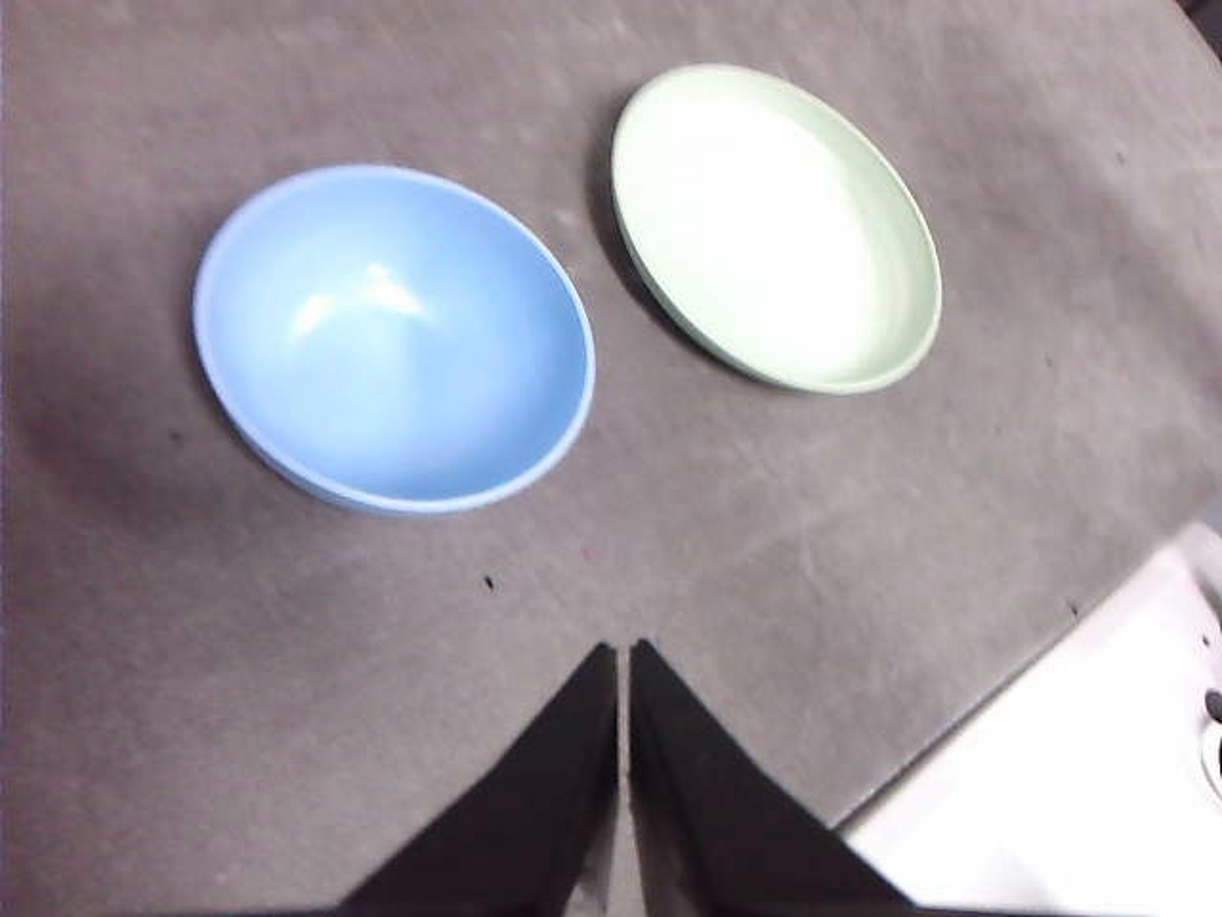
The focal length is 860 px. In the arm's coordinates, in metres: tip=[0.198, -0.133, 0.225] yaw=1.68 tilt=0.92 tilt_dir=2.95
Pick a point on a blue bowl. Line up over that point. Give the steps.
Blue bowl: pixel (396, 344)
Spot straight below the gripper: (405, 830)
Gap right in the picture ≈ -0.029 m
Gap up in the picture ≈ 0.178 m
Picture right, in the arm's axes = (cos(yaw), sin(yaw)) = (cos(1.68), sin(1.68)) = (-0.109, 0.994)
Picture up, in the arm's axes = (-sin(yaw), cos(yaw)) = (-0.994, -0.109)
Move = gap right * picture right + gap up * picture up = -0.029 * (-0.109, 0.994) + 0.178 * (-0.994, -0.109) = (-0.174, -0.048) m
Goal = tip + move = (0.198, -0.133) + (-0.174, -0.048) = (0.024, -0.181) m
Length of the move = sqrt((-0.174)^2 + (-0.048)^2) = 0.180 m
Already lined up (within 0.02 m)? 0.180 >= 0.02, so no
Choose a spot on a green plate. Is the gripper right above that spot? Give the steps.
Green plate: pixel (774, 230)
Spot straight below the gripper: (405, 830)
Gap right in the picture ≈ 0.161 m
Gap up in the picture ≈ 0.310 m
Picture right, in the arm's axes = (cos(yaw), sin(yaw)) = (cos(1.68), sin(1.68)) = (-0.109, 0.994)
Picture up, in the arm's axes = (-sin(yaw), cos(yaw)) = (-0.994, -0.109)
Move = gap right * picture right + gap up * picture up = 0.161 * (-0.109, 0.994) + 0.310 * (-0.994, -0.109) = (-0.326, 0.126) m
Goal = tip + move = (0.198, -0.133) + (-0.326, 0.126) = (-0.128, -0.007) m
Length of the move = sqrt((-0.326)^2 + 0.126^2) = 0.350 m
Lined up (within 0.02 m)? 0.350 >= 0.02, so no
